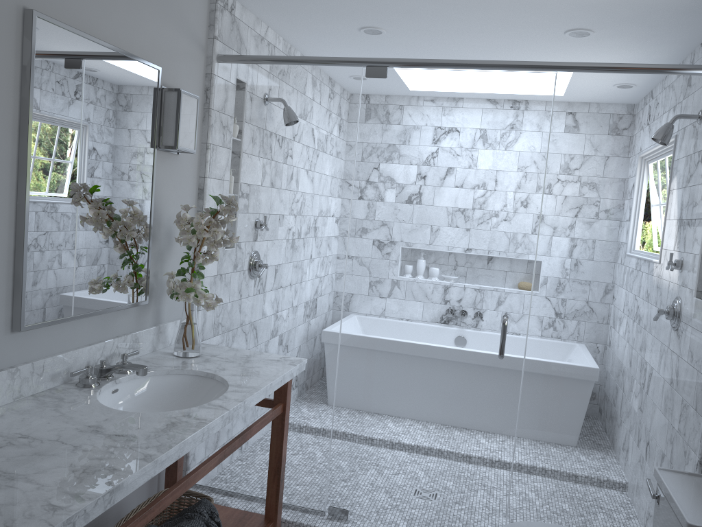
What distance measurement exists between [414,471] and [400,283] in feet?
7.78

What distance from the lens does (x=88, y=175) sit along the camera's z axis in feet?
6.96

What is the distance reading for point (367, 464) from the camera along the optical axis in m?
5.03

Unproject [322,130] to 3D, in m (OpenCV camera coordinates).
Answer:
(-0.34, -1.59, 7.28)

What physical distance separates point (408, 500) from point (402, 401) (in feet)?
3.99

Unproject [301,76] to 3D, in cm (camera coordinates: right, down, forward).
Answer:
(-59, -221, 720)

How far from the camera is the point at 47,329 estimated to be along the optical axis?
204cm

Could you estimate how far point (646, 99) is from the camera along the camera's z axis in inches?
277

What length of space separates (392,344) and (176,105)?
3.75 m

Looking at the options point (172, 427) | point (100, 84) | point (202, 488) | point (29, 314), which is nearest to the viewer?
point (172, 427)

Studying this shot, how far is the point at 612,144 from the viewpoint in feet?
23.4

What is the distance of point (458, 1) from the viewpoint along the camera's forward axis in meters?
2.77

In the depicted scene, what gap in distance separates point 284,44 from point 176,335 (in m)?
1.96

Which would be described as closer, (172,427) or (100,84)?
(172,427)

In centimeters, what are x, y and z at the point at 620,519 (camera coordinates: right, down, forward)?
(213, 203, 481)

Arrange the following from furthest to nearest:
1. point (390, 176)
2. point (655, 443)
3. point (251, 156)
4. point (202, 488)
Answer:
point (390, 176) → point (251, 156) → point (655, 443) → point (202, 488)

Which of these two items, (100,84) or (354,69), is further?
(354,69)

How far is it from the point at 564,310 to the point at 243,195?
357cm

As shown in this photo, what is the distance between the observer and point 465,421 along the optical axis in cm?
554

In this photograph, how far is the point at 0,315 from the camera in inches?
72.6

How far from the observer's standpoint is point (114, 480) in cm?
145

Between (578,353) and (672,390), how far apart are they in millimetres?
1351

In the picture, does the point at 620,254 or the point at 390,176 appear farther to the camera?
the point at 390,176
